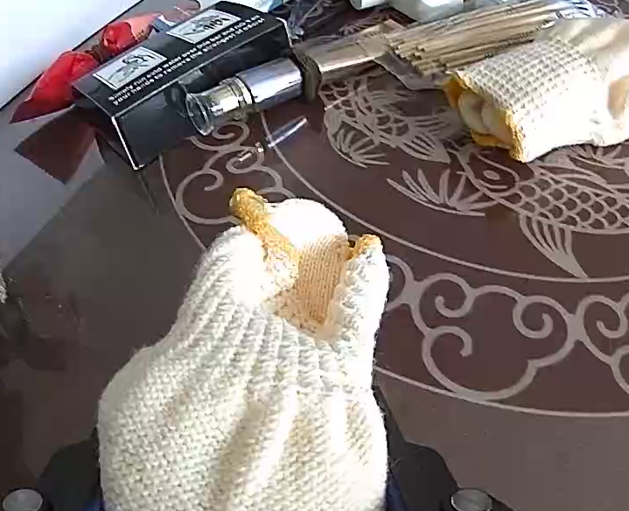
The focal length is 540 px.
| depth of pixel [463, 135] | 9 inches |
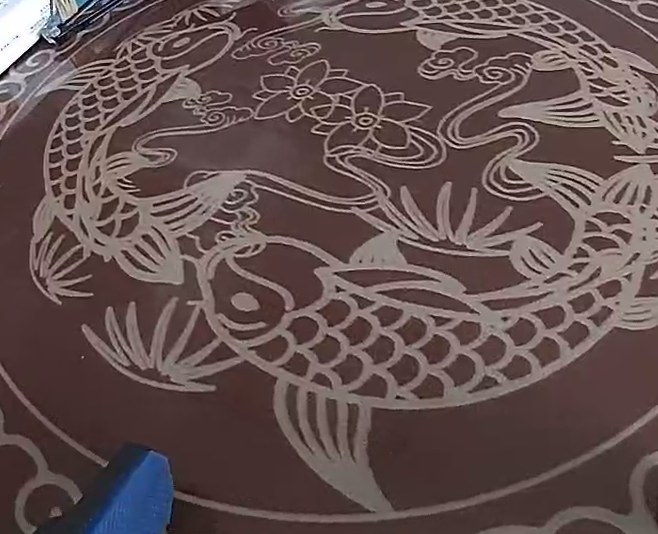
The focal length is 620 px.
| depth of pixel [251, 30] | 9 inches |
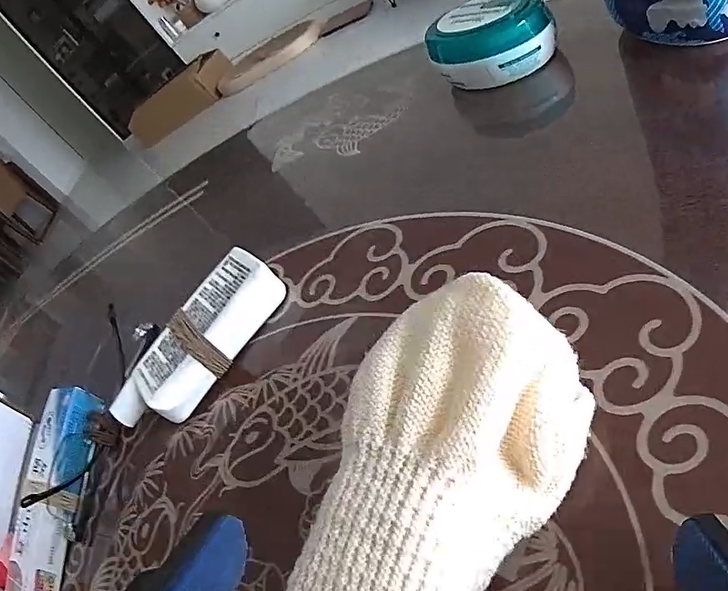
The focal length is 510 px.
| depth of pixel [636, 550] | 4 inches |
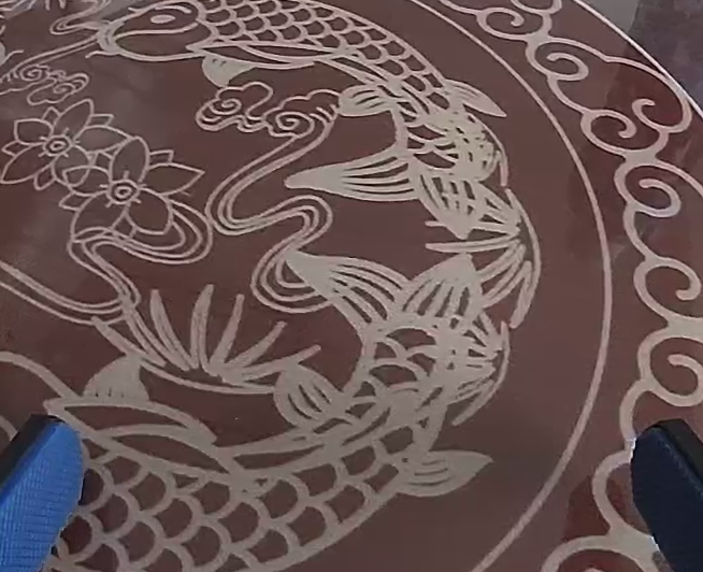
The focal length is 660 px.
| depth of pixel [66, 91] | 7 inches |
